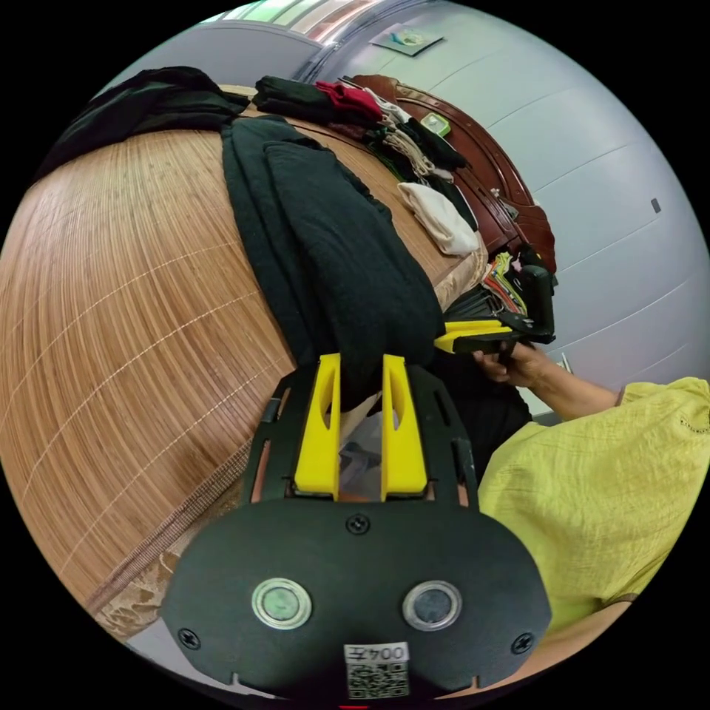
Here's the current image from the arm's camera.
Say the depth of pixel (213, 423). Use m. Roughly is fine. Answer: Pixel (213, 423) sits about 0.14 meters away.
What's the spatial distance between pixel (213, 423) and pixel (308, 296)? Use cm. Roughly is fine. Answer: Around 14 centimeters.
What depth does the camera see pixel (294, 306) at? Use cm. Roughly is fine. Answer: Depth: 20 centimeters.
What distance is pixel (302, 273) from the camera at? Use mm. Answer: Its depth is about 191 millimeters.
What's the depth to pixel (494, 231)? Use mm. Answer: Maybe 1058 millimeters.
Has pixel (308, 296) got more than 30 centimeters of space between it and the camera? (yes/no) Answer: No
